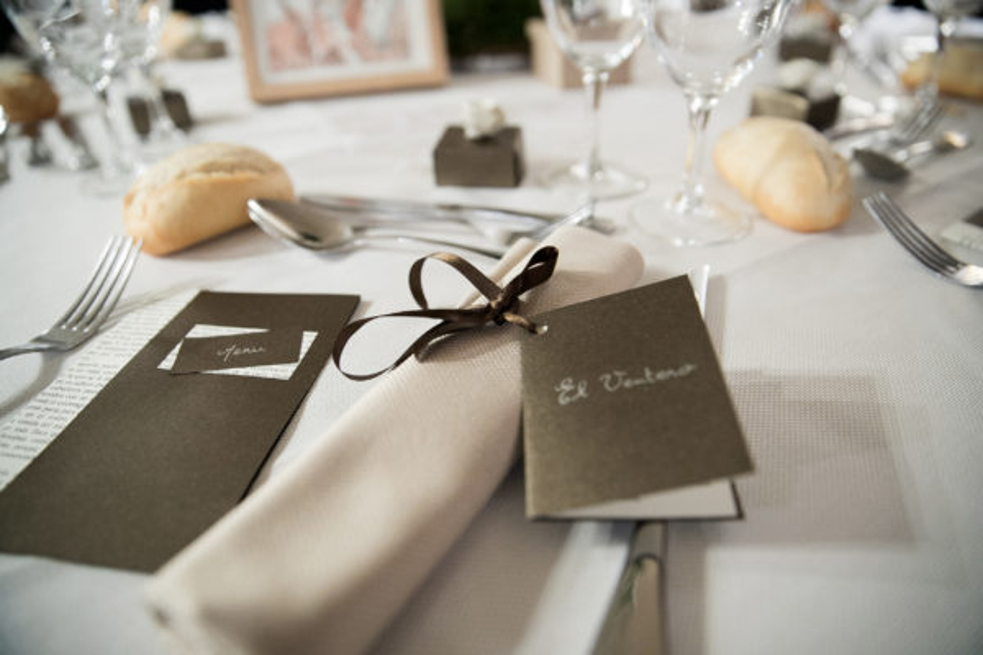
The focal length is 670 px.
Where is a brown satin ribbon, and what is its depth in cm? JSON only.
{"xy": [459, 316], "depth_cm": 26.1}
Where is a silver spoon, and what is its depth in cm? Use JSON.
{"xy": [338, 230], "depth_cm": 39.4}
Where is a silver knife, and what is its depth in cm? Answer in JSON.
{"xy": [428, 210], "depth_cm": 41.2}
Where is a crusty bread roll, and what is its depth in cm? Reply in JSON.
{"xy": [200, 195], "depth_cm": 38.0}
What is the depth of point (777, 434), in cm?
25.6
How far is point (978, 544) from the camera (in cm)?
22.1
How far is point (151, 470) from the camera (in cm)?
25.0
